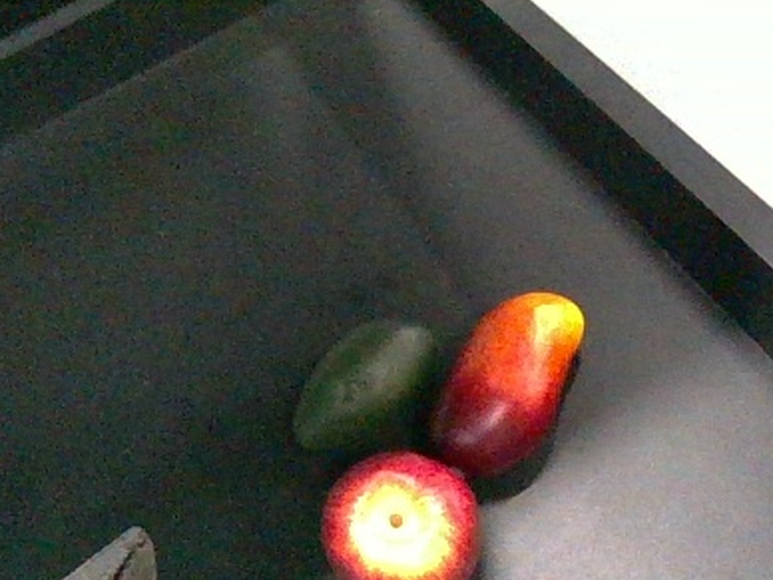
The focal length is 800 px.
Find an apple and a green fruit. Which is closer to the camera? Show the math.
Apple: at (399, 521), depth ≈ 38.1 cm
Green fruit: at (367, 395), depth ≈ 44.5 cm
Depths: 38.1 < 44.5
Answer: apple
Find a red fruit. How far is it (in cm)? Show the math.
Location: (501, 397)
Endpoints: (458, 356), (558, 406)
Span in pixels = √((558 − 458)² + (406 − 356)²) = 112 px
True span ≈ 6.0 cm
Distance = focal length × true span / span in pixels = 800 × 6.0 / 112 = 42.9 cm
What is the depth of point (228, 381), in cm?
52.1
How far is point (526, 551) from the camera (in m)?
0.425
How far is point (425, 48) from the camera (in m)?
0.648
